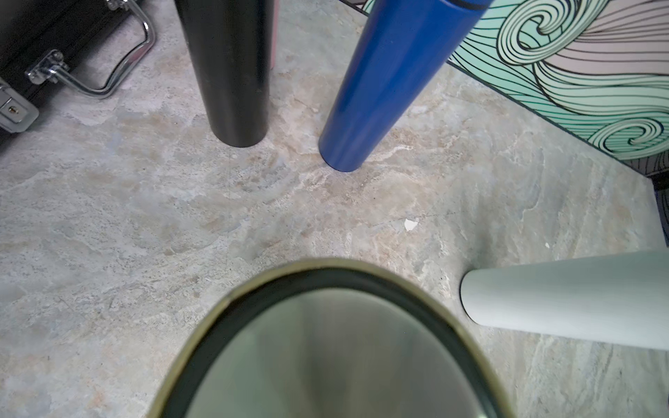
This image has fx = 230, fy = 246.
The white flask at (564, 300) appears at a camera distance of 19.9 cm.
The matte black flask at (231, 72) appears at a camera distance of 17.9 cm.
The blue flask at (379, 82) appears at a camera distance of 18.0 cm.
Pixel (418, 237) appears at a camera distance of 31.0 cm.
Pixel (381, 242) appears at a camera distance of 29.2 cm.
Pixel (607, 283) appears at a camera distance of 17.6 cm.
